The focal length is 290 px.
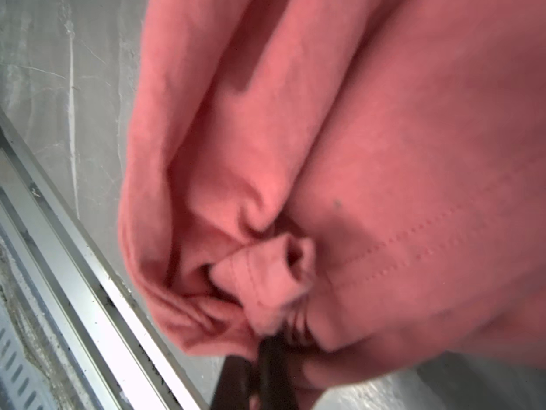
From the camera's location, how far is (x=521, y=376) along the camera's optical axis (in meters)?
0.141

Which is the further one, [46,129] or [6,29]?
[6,29]

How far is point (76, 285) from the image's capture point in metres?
0.220

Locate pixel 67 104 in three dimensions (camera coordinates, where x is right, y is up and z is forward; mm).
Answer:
(-172, 79, 226)

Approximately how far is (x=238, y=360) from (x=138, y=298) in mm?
150

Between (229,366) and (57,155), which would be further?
(57,155)

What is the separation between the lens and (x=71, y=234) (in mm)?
222

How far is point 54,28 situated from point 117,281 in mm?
216

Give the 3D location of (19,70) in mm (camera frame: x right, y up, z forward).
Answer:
(-238, 118, 247)

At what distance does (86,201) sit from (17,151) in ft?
0.325

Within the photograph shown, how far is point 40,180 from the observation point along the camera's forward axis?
0.233 meters

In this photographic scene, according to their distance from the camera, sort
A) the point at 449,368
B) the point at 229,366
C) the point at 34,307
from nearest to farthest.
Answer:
the point at 229,366 < the point at 449,368 < the point at 34,307

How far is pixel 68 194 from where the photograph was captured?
0.223 metres

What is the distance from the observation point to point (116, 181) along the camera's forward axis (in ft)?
0.682

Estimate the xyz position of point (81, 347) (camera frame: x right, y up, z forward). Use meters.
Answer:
(-0.142, -0.097, 0.217)

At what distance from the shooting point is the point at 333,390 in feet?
0.537

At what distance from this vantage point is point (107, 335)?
210 millimetres

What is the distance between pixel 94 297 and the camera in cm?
21.4

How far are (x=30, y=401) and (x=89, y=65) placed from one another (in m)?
0.251

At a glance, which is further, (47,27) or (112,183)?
(47,27)

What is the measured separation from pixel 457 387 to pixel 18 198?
1.079 ft

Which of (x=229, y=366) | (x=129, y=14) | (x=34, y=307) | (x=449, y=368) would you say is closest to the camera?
(x=229, y=366)

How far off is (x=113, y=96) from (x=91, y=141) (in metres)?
0.038
